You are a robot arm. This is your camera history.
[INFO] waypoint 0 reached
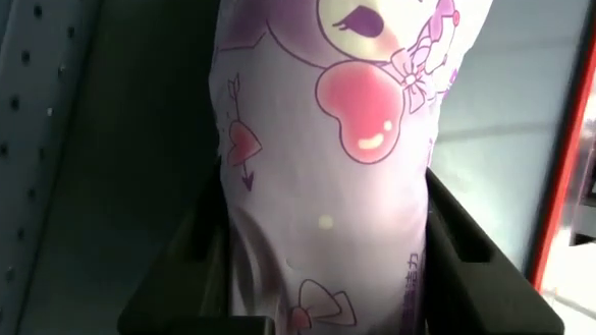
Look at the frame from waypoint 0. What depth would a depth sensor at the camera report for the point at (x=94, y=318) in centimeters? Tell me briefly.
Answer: About 21.3 cm from the camera.
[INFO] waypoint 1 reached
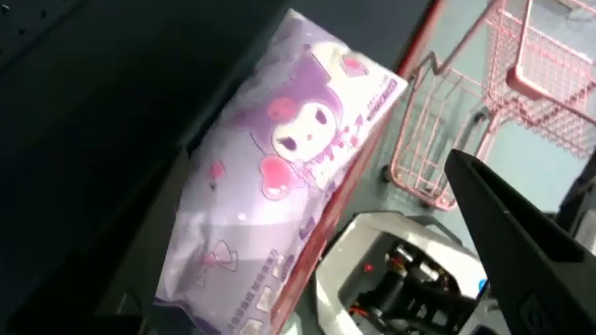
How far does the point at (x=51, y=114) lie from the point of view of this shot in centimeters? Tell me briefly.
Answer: Around 27.7 cm.
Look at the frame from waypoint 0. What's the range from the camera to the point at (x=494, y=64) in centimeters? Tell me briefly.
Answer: Around 19.7 cm.
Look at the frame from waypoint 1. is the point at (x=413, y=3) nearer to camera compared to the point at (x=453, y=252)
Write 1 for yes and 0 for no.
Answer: 1
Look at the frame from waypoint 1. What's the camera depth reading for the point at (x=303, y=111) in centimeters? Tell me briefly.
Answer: Approximately 20.0 cm.
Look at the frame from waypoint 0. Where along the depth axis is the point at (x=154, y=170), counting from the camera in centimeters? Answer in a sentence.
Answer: I'd estimate 21.2 cm.
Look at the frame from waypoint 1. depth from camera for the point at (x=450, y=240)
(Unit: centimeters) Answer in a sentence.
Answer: It's roughly 116.2 cm from the lens.
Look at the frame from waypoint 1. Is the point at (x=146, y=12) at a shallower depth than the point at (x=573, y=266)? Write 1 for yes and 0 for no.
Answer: 0
